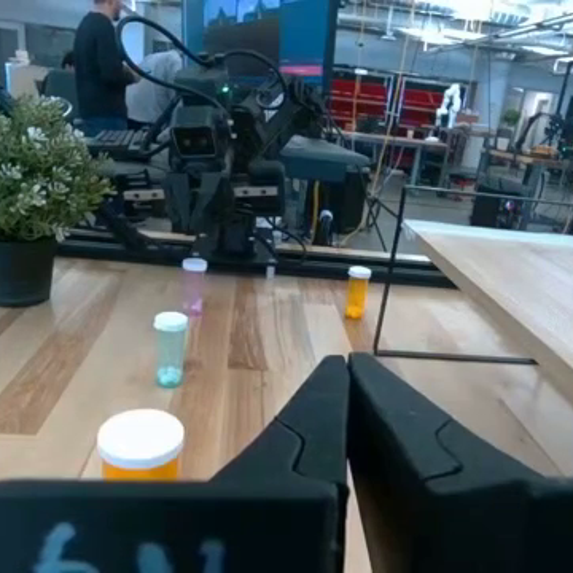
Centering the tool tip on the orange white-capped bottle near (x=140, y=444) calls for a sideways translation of 9 centimetres left.
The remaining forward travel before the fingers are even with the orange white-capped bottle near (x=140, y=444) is 13 centimetres.
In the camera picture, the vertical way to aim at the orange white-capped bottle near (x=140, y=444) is down.
